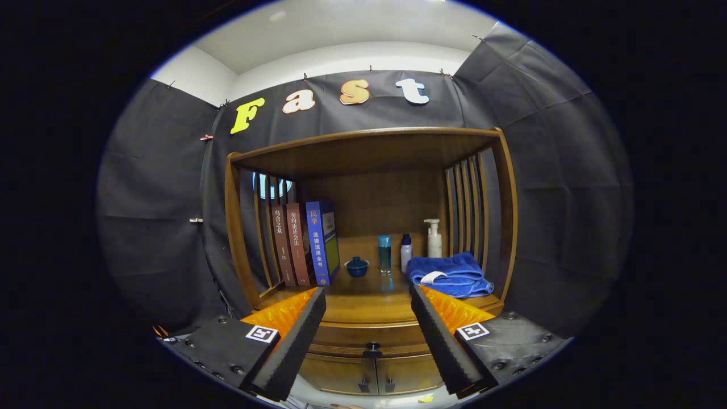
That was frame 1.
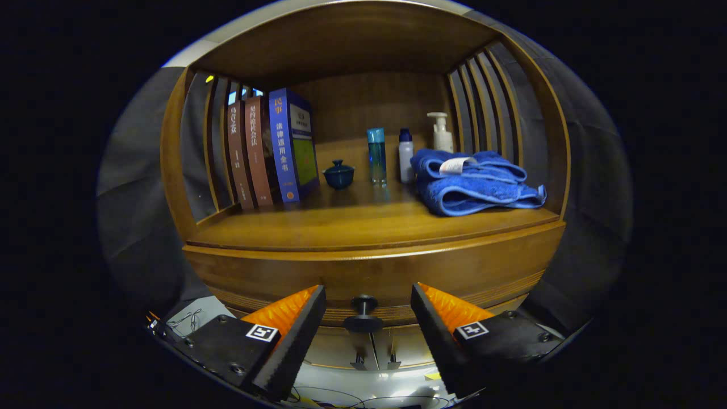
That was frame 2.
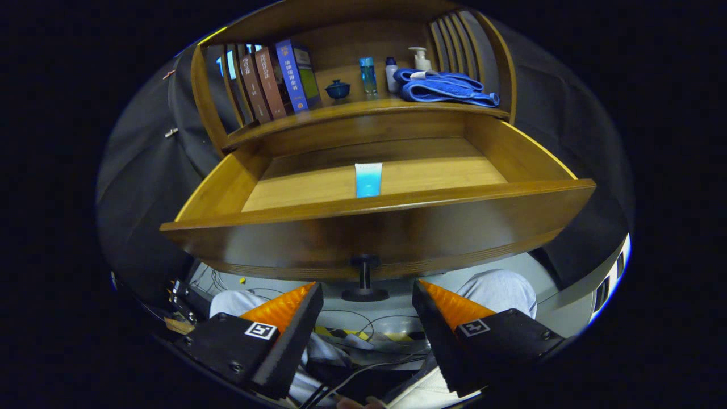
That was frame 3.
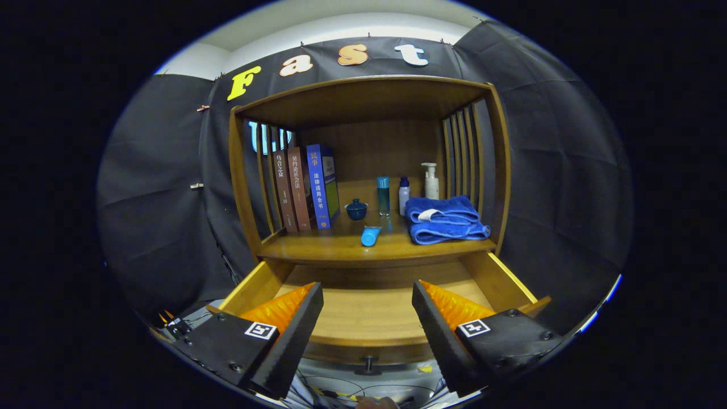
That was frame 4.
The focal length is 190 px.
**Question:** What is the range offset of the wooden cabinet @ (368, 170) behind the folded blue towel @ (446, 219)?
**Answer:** 26.4 centimeters

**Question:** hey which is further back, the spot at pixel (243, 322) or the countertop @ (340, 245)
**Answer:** The countertop @ (340, 245)

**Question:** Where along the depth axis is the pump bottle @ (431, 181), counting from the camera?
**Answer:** 52.9 centimeters

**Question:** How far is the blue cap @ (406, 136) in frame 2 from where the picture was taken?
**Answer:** 40.8 centimeters

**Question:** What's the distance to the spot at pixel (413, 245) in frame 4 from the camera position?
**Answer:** 37.8 centimeters

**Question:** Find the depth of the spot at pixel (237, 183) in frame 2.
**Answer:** 30.0 centimeters

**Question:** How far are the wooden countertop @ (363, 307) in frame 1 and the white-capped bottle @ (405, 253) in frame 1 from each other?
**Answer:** 25.6 centimeters

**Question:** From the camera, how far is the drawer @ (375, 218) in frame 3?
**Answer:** 11.6 centimeters

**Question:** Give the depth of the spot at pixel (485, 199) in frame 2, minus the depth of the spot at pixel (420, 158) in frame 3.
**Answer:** -15.8 centimeters

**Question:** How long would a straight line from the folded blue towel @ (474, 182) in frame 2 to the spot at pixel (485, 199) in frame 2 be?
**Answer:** 2.6 centimeters

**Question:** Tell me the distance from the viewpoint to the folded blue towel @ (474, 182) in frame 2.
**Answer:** 19.0 centimeters

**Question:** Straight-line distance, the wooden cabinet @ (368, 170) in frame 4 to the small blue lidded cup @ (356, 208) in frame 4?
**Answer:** 17.3 centimeters

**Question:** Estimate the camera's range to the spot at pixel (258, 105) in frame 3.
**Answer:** 31.9 centimeters

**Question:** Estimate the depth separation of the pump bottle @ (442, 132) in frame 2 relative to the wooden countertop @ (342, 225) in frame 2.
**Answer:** 17.9 centimeters

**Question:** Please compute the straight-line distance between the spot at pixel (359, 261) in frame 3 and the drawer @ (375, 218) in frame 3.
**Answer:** 6.2 centimeters

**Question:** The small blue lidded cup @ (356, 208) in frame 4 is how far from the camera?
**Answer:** 55.8 centimeters

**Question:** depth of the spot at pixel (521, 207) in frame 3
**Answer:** 11.4 centimeters

